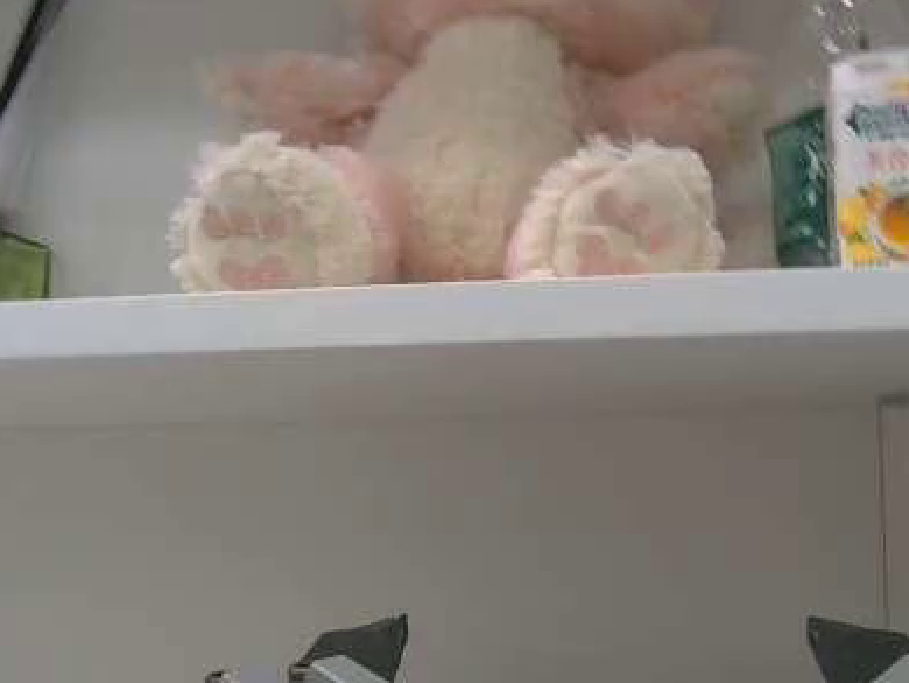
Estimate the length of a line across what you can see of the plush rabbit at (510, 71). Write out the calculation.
True size ≈ 23.6 cm
Edges: (217, 83), (748, 62)
Size in pixels = √((748 − 217)² + (83 − 62)²) = 531 px
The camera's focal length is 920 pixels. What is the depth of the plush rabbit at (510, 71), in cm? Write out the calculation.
Depth = focal length × true size ÷ size in pixels = 920 × 23.6 ÷ 531 = 40.9 cm
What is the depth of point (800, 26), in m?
0.36
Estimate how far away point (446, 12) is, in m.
0.41
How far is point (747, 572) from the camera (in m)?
0.47
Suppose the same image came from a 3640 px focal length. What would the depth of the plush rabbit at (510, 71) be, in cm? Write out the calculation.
Depth = focal length × true size ÷ size in pixels = 3640 × 23.6 ÷ 531 = 161.8 cm
